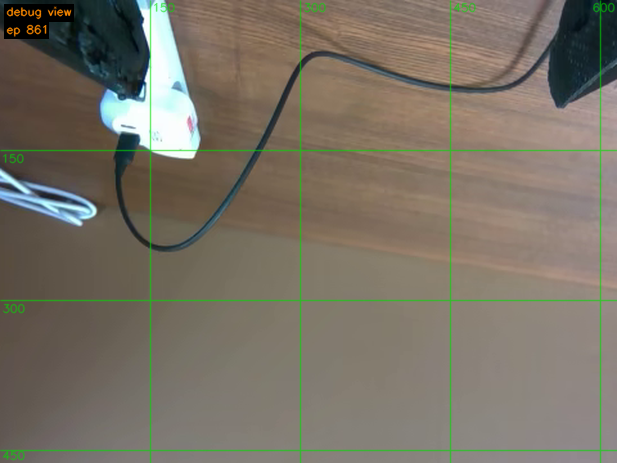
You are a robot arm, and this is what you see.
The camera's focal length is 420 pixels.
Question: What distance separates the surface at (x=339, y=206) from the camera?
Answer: About 20.6 in.

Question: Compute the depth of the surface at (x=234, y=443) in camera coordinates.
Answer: About 20.2 in.

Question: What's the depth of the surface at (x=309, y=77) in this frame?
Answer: About 13.3 in.

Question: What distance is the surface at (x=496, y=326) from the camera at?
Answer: About 23.0 in.

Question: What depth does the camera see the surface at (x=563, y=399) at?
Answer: About 21.4 in.

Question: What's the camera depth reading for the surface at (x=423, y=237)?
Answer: About 22.0 in.

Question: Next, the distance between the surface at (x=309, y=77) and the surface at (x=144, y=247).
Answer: About 15.6 in.

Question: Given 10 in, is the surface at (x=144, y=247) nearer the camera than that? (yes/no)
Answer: No.

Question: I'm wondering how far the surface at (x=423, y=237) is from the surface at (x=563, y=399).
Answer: About 11.8 in.

